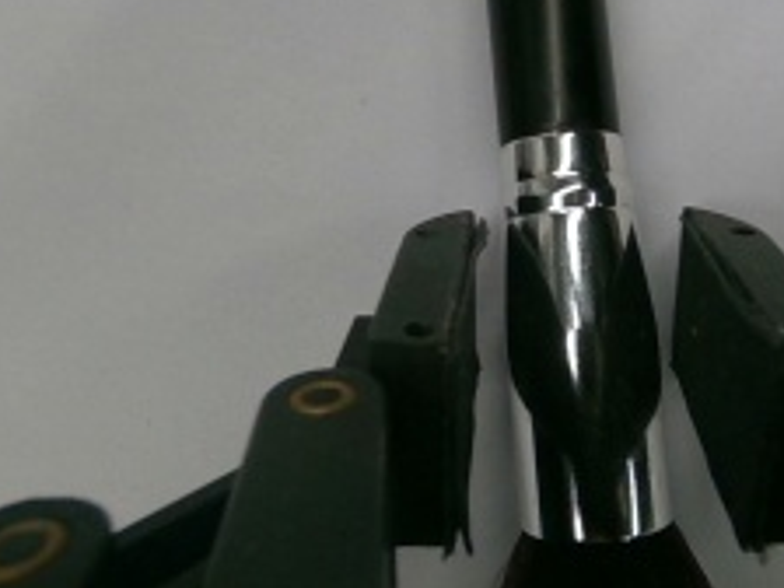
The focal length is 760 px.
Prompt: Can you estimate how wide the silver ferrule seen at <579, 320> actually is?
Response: 0.016 m

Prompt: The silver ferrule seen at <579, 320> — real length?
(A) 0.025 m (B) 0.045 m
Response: (B) 0.045 m

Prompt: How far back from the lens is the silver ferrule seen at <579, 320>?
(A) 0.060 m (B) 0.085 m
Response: (B) 0.085 m

